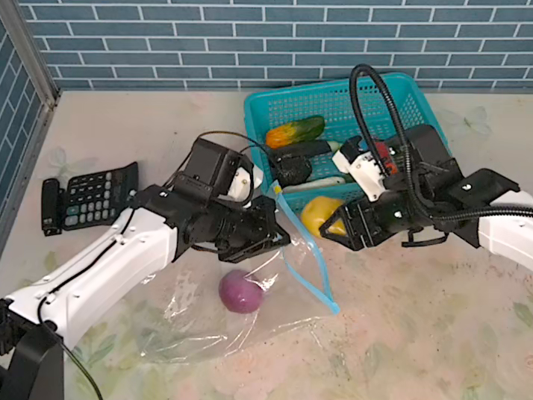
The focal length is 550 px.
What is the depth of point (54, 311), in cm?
46.0
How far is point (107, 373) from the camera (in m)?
0.85
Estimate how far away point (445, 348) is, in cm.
87.5
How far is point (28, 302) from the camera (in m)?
0.46
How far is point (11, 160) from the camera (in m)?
1.12
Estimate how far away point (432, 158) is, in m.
0.66
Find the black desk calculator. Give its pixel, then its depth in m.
(81, 189), 1.048 m
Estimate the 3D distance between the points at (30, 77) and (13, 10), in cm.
17.3
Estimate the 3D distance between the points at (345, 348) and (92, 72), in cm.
79.8
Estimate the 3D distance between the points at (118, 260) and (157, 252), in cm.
5.5
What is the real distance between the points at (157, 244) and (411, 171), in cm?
30.5
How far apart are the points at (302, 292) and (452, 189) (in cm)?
30.5
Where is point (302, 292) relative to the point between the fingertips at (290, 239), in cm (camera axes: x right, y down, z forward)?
1.9, 7.5, -1.8
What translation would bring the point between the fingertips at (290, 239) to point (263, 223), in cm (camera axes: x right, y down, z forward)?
-3.6, -3.9, -9.2
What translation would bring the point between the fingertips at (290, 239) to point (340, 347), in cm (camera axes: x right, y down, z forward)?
8.0, 17.8, 3.9
